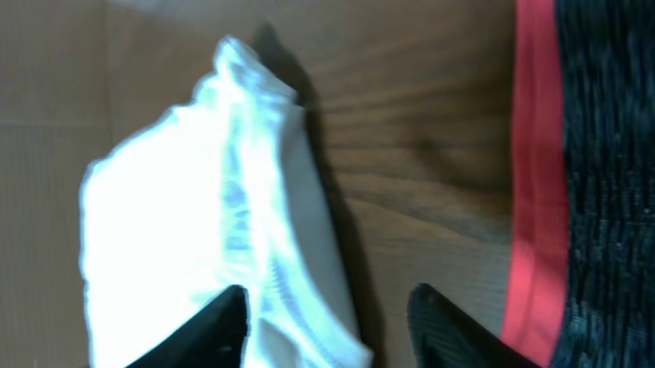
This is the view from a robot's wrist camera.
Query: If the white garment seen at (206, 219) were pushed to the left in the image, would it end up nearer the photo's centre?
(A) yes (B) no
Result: B
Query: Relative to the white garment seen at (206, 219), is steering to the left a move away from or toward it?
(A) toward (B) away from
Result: A
